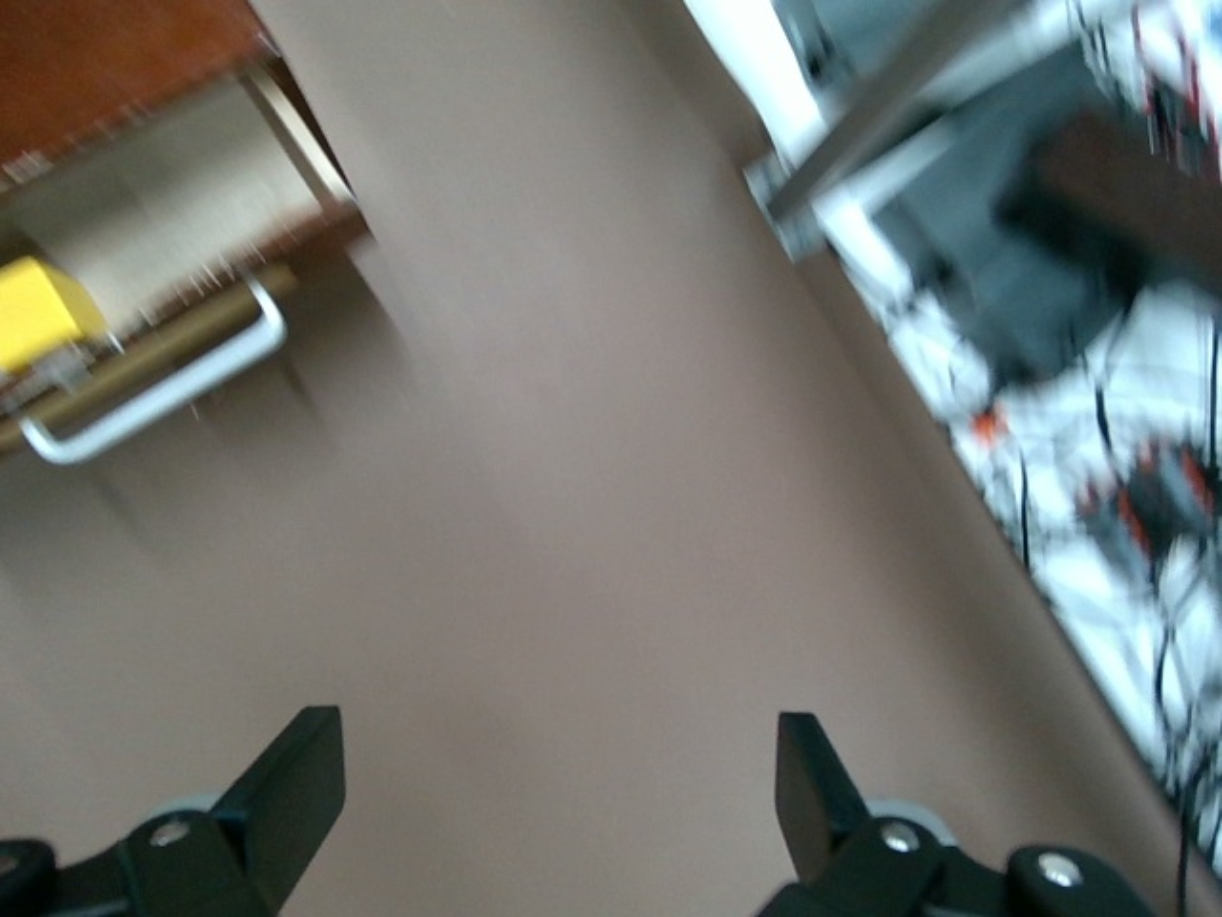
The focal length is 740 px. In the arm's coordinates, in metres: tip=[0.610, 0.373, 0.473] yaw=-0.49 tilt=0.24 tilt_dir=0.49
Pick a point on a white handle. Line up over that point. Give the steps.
White handle: pixel (256, 342)
Going straight down, the gripper lands at: (522, 579)
Gap right in the image ~ -0.171 m
Gap up in the image ~ 0.163 m
Image right, in the arm's axes = (cos(yaw), sin(yaw)) = (cos(-0.49), sin(-0.49)) = (0.882, -0.471)
Image up, in the arm's axes = (-sin(yaw), cos(yaw)) = (0.471, 0.882)
Move = gap right * image right + gap up * image up = -0.171 * (0.882, -0.471) + 0.163 * (0.471, 0.882) = (-0.074, 0.224) m
New position = tip + move = (0.610, 0.373) + (-0.074, 0.224) = (0.536, 0.597) m
Distance to move = sqrt((-0.074)**2 + 0.224**2) = 0.236 m
Lined up before the move (within 0.02 m)? 0.236 >= 0.02, so no
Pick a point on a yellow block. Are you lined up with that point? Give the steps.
Yellow block: pixel (48, 310)
Going straight down, the gripper lands at: (522, 579)
Gap right in the image ~ -0.278 m
Gap up in the image ~ 0.173 m
Image right, in the arm's axes = (cos(yaw), sin(yaw)) = (cos(-0.49), sin(-0.49)) = (0.882, -0.471)
Image up, in the arm's axes = (-sin(yaw), cos(yaw)) = (0.471, 0.882)
Move = gap right * image right + gap up * image up = -0.278 * (0.882, -0.471) + 0.173 * (0.471, 0.882) = (-0.164, 0.284) m
New position = tip + move = (0.610, 0.373) + (-0.164, 0.284) = (0.446, 0.657) m
Distance to move = sqrt((-0.164)**2 + 0.284**2) = 0.328 m
Lined up (within 0.02 m)? 0.328 >= 0.02, so no
